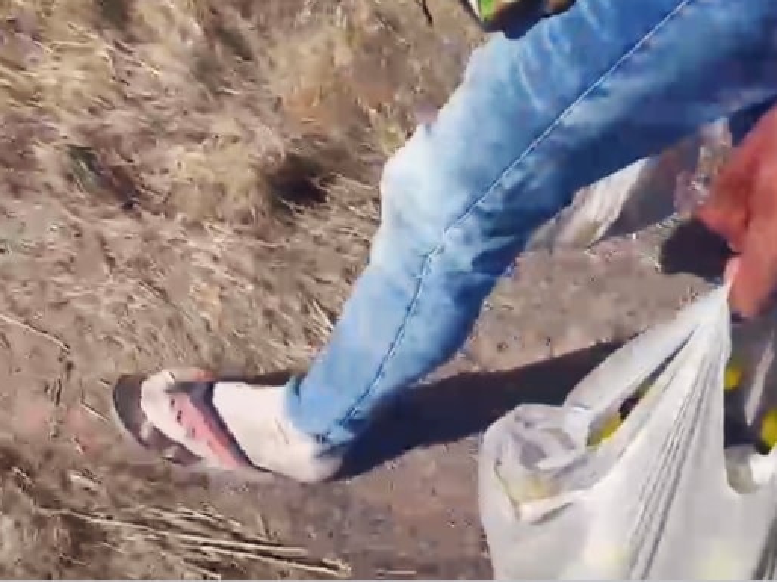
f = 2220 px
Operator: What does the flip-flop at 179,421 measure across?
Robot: roughly 11.3 centimetres
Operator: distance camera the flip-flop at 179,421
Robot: roughly 264.1 centimetres
